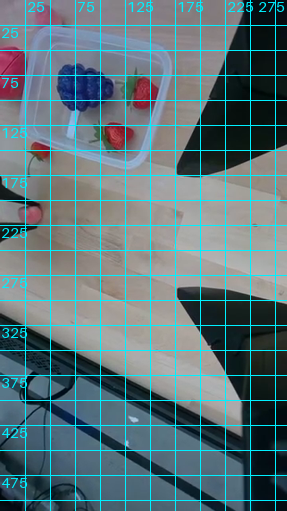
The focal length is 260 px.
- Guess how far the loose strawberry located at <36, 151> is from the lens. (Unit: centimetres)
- 35.6 cm.
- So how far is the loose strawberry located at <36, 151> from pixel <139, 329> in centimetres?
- 28.6 cm.
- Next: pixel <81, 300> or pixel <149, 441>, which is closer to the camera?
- Pixel <81, 300>.
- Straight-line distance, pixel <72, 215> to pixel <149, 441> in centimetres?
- 149.5 cm.
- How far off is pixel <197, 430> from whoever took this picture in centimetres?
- 34.0 cm.
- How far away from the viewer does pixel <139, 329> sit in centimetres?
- 36.2 cm.
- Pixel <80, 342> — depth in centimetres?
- 39.6 cm.
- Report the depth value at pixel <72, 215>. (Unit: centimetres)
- 37.0 cm.
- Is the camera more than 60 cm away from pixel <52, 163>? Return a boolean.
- False
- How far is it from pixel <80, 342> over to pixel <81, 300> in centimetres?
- 6.8 cm.
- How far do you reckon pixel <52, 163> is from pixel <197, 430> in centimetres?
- 41.8 cm.
